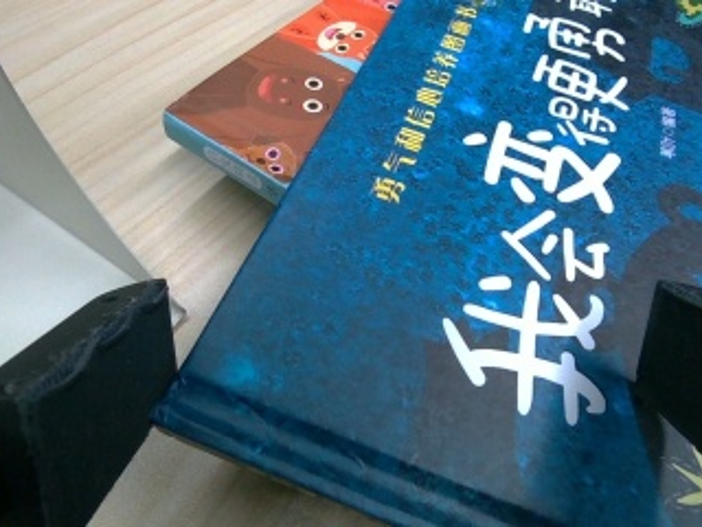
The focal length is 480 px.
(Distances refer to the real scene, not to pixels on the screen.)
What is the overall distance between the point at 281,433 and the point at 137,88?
0.501 ft

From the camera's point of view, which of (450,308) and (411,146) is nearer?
(450,308)

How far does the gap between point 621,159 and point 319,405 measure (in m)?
0.10

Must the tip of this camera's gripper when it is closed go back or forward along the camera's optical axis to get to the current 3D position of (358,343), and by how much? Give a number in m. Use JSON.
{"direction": "back", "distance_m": 0.029}

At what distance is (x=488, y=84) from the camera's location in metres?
0.13

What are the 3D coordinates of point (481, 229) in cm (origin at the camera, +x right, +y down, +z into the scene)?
(2.7, -0.7, 9.9)

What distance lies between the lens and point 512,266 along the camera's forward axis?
0.313 feet

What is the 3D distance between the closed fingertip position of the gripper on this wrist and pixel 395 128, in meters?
0.04

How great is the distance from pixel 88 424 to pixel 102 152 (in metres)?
0.12

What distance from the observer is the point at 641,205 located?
0.352 ft

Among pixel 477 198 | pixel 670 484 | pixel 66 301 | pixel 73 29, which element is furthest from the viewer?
pixel 73 29

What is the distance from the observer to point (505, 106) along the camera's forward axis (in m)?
0.13

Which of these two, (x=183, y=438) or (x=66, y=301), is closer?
(x=183, y=438)

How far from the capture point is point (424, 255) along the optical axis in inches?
3.74

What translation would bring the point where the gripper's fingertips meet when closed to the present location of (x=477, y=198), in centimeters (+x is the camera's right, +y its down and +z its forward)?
(1.5, -2.2, -1.0)

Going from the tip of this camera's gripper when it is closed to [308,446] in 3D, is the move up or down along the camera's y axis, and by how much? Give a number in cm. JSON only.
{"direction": "down", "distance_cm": 2.2}

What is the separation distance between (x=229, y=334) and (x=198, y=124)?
7.3cm

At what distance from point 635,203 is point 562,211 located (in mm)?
19

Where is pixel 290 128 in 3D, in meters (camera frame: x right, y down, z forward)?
(-0.017, -0.038, 0.134)

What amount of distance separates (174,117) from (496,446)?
0.12 metres

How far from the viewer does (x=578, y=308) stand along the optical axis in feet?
0.30

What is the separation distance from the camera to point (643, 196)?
0.358ft

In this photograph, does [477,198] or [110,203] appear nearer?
[477,198]

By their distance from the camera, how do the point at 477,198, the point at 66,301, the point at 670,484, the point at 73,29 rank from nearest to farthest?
the point at 670,484 → the point at 477,198 → the point at 66,301 → the point at 73,29

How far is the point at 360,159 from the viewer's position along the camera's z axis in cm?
10.7

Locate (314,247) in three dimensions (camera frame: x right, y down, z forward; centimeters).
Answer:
(-0.7, -0.3, 9.4)

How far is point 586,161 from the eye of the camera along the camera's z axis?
4.53 inches
